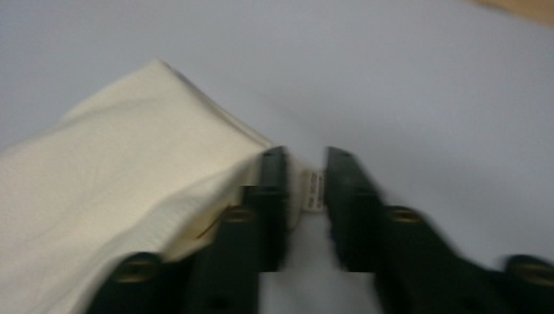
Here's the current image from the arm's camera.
Is the small white label @ (314, 192) nearer the camera than pixel (390, 208), or is it the reverse?
A) the small white label @ (314, 192)
B) pixel (390, 208)
Answer: B) pixel (390, 208)
Quick one: depth of the cloth @ (119, 177)?
A) 6 inches
B) 10 inches
C) 4 inches
D) 2 inches
Answer: A) 6 inches
Find the distance between the small white label @ (314, 192) and the cloth @ (119, 177).
A) 4 inches
B) 8 inches
Answer: A) 4 inches
Which of these two is further from the camera: pixel (488, 209), pixel (191, 96)?
A) pixel (488, 209)
B) pixel (191, 96)
Answer: B) pixel (191, 96)
I need to know which of pixel (507, 64) and pixel (514, 245) is farther from the camera.
A) pixel (514, 245)
B) pixel (507, 64)
Answer: B) pixel (507, 64)
